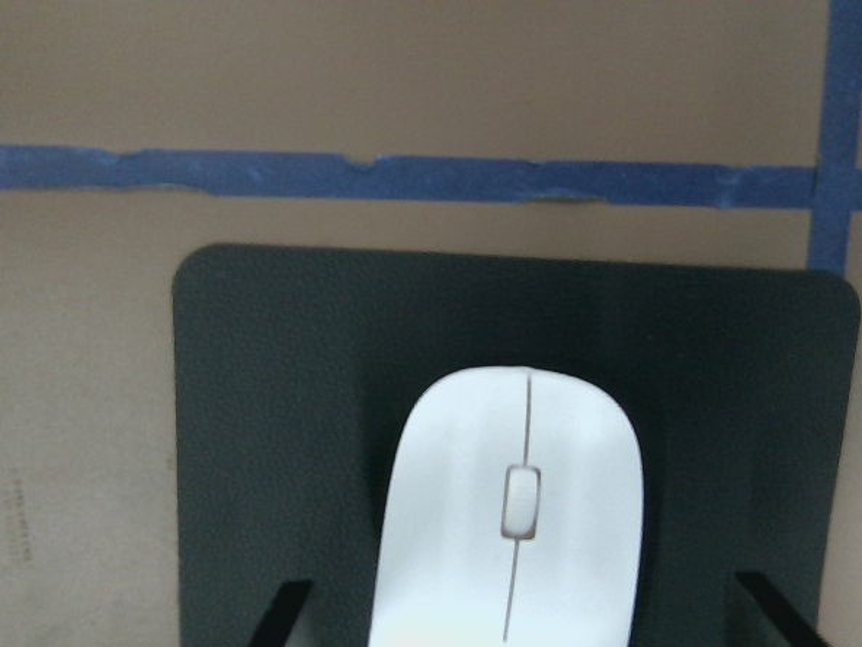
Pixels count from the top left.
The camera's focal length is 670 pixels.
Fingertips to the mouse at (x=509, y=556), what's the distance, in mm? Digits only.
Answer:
22
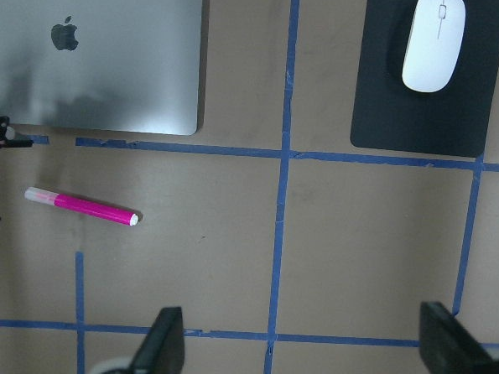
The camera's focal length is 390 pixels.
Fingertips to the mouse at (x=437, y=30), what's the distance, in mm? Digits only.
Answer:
382
